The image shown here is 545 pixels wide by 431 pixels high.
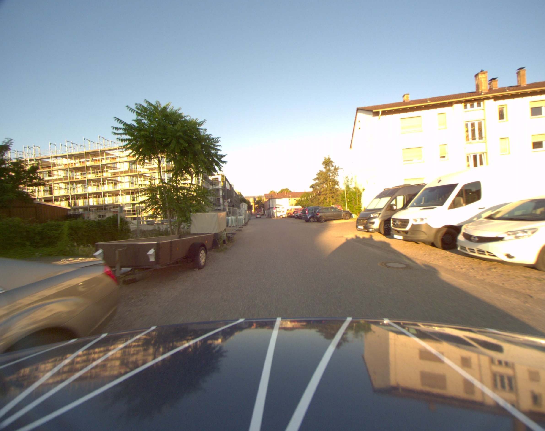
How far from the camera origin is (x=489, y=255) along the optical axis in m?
4.33

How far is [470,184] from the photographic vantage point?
20.7 feet

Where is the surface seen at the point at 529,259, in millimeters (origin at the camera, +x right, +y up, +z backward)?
(5017, -865, -3884)

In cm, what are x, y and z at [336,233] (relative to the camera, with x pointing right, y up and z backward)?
(429, -115, -1355)

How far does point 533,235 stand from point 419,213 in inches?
117

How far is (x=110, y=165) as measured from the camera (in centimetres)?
3460

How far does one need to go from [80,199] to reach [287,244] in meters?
41.7

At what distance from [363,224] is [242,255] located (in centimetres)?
668

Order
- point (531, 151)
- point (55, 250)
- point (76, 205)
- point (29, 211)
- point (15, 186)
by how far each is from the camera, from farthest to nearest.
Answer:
point (76, 205)
point (531, 151)
point (29, 211)
point (15, 186)
point (55, 250)

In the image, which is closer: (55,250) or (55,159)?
(55,250)

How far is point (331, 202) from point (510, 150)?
5421cm

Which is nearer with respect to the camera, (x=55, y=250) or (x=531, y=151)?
(x=55, y=250)

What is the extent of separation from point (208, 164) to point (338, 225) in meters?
12.0

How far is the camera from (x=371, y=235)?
1144 centimetres

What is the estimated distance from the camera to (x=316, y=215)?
72.8ft

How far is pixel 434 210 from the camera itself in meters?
6.66

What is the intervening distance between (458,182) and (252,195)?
184 ft

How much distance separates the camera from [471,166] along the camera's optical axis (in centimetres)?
1723

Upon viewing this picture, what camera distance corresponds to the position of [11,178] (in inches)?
314

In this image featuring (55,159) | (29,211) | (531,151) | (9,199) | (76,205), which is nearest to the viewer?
(9,199)

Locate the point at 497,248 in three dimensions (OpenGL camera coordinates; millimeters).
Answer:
(4872, -719, -4337)

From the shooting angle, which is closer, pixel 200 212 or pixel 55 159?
pixel 200 212

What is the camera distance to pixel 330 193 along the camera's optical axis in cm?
7077
